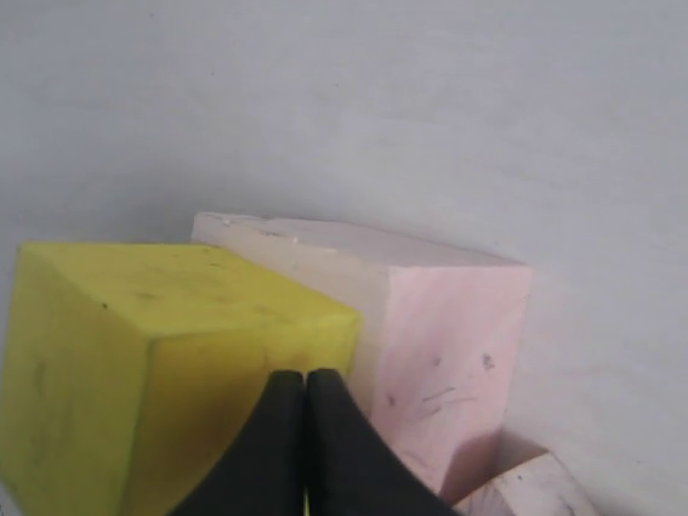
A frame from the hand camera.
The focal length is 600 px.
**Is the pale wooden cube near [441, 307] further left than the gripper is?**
nope

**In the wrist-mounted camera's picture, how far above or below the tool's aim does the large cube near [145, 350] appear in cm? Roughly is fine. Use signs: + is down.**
-2

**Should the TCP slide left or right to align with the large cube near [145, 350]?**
left

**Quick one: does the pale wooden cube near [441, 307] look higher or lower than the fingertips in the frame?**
higher

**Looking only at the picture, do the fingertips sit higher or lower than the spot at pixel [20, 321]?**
lower

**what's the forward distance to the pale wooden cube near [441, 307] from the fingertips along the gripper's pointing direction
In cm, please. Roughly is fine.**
4

